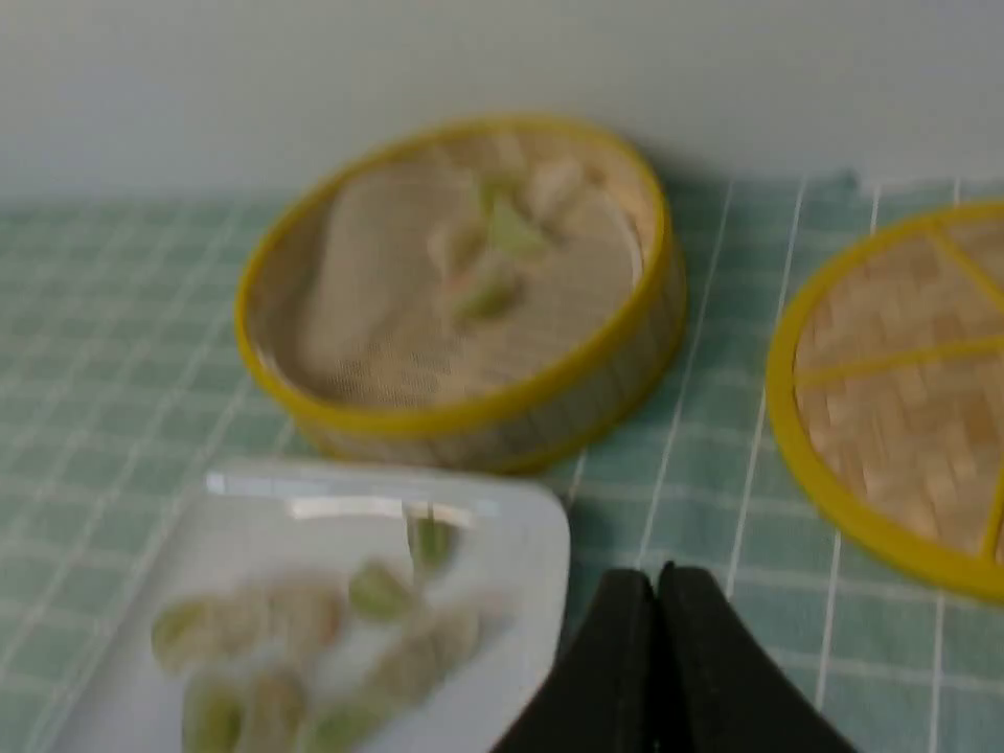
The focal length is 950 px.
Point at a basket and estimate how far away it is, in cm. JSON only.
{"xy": [553, 388], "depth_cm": 47.5}
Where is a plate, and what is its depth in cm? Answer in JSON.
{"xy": [283, 516], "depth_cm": 53.8}
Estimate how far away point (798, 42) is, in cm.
53.4
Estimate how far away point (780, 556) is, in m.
0.458
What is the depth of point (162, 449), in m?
0.611
